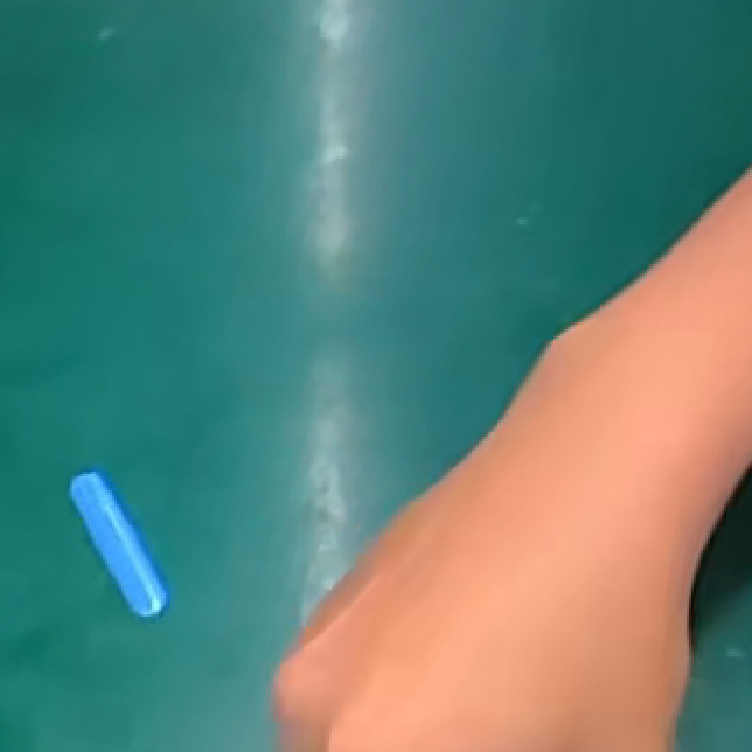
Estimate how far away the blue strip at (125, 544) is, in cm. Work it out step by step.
Edge pixels: (78, 474), (158, 615)
Real size ≈ 4.6 cm
Size in the image = √((158 - 78)² + (615 - 474)²) = 162 px
Focal length ≈ 1520 px
Depth = focal length × real size / size in the image = 1520 × 4.6 / 162 = 43.2 cm
